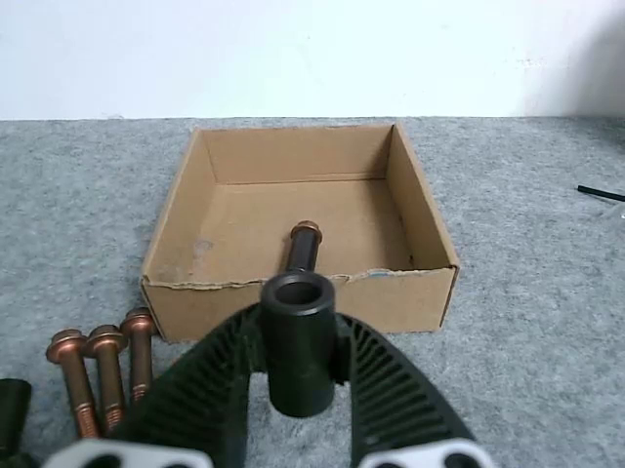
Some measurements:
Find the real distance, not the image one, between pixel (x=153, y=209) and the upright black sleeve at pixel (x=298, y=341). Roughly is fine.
That's roughly 262 mm.
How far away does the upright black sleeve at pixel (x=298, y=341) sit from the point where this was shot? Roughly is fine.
111 mm or so.
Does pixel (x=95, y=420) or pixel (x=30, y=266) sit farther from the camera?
Pixel (x=30, y=266) is further.
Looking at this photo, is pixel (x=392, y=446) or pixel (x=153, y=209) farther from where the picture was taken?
I think pixel (x=153, y=209).
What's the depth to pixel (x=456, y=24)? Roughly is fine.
Around 402 mm.
